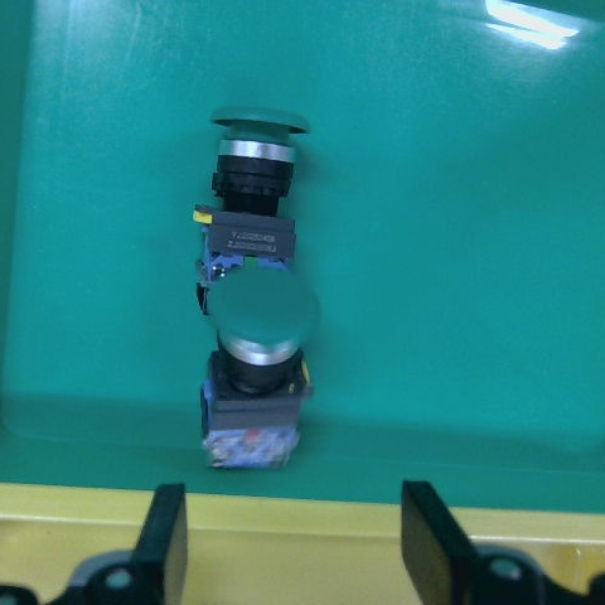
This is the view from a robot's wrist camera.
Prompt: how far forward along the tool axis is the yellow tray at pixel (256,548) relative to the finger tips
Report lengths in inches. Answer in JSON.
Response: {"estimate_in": 3.9}

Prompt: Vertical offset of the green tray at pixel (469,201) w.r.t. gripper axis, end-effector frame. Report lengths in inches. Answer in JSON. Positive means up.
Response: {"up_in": 3.6}

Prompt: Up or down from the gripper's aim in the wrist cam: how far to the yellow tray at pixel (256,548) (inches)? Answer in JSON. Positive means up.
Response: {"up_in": -2.6}

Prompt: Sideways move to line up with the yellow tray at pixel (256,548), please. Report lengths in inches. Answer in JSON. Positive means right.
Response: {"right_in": -0.4}

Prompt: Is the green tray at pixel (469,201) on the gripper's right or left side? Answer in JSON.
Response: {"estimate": "right"}

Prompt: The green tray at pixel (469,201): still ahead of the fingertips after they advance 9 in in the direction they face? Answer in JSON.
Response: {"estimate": false}

